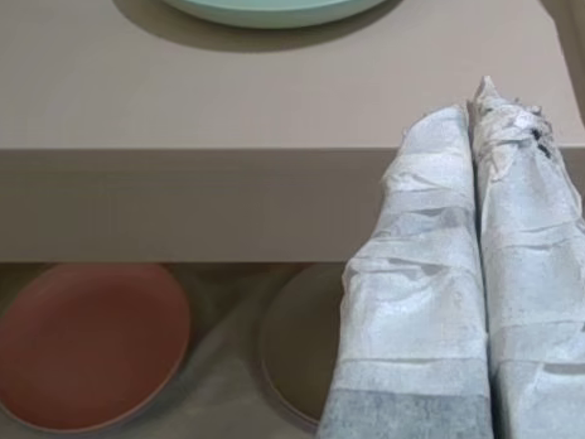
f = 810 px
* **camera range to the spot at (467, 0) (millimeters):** 480
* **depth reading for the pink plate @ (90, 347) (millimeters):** 835
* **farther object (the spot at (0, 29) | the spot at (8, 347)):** spot at (8, 347)
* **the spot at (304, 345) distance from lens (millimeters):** 790
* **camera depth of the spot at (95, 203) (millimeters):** 442
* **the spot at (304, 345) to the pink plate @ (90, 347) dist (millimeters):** 212
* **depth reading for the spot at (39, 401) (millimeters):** 804
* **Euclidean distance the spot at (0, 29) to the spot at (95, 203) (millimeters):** 129
